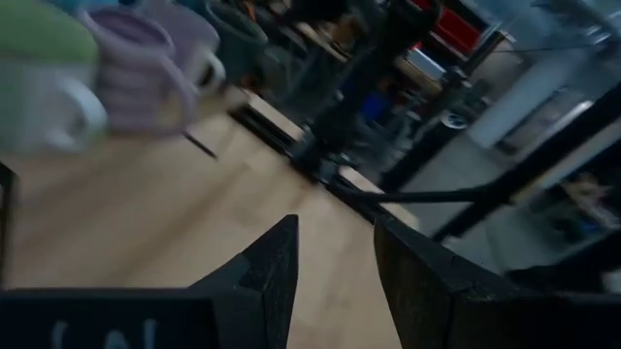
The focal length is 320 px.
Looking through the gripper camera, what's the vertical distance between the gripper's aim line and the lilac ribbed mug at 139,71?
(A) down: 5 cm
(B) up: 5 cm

(B) up: 5 cm

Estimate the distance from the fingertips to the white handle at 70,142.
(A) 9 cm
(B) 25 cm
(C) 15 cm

(B) 25 cm

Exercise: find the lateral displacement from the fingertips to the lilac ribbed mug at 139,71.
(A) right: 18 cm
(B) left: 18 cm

(B) left: 18 cm

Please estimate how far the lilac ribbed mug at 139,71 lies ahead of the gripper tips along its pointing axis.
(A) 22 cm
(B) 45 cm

(A) 22 cm

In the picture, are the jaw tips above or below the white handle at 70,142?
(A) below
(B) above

(A) below

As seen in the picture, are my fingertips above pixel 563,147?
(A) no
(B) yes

(A) no

